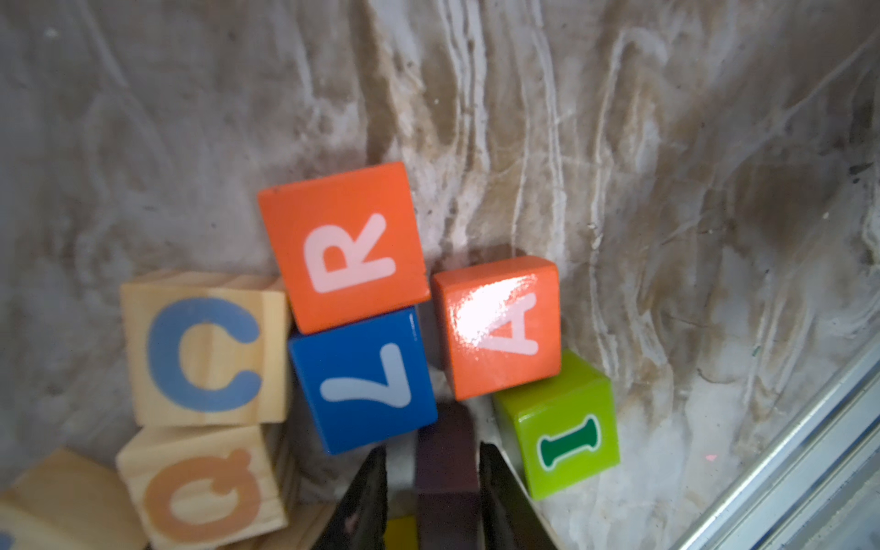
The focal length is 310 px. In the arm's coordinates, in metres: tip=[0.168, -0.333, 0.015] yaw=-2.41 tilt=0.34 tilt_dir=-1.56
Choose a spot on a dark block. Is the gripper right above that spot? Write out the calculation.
Dark block: at (447, 512)
Spot straight below the gripper: (435, 460)
Gap right in the picture: about -0.002 m
Gap up in the picture: about 0.004 m
Picture right, in the arm's axes = (cos(yaw), sin(yaw)) = (cos(-2.41), sin(-2.41)) = (-0.744, -0.668)
Picture up, in the arm's axes = (-sin(yaw), cos(yaw)) = (0.668, -0.744)
Move = gap right * picture right + gap up * picture up = -0.002 * (-0.744, -0.668) + 0.004 * (0.668, -0.744) = (0.004, -0.002) m
Goal = tip + move = (0.168, -0.333) + (0.004, -0.002) = (0.172, -0.335) m
Distance to move = sqrt(0.004^2 + (-0.002)^2) = 0.004 m
Lined up (within 0.02 m)? 0.004 < 0.02, so yes
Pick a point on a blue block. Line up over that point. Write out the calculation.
Blue block: at (362, 363)
Spot straight below the gripper: (435, 460)
Gap right in the picture: about -0.020 m
Gap up in the picture: about 0.038 m
Picture right, in the arm's axes = (cos(yaw), sin(yaw)) = (cos(-2.41), sin(-2.41)) = (-0.744, -0.668)
Picture up, in the arm's axes = (-sin(yaw), cos(yaw)) = (0.668, -0.744)
Move = gap right * picture right + gap up * picture up = -0.020 * (-0.744, -0.668) + 0.038 * (0.668, -0.744) = (0.040, -0.015) m
Goal = tip + move = (0.168, -0.333) + (0.040, -0.015) = (0.208, -0.348) m
Distance to move = sqrt(0.040^2 + (-0.015)^2) = 0.043 m
Lined up already (within 0.02 m)? 0.043 >= 0.02, so no
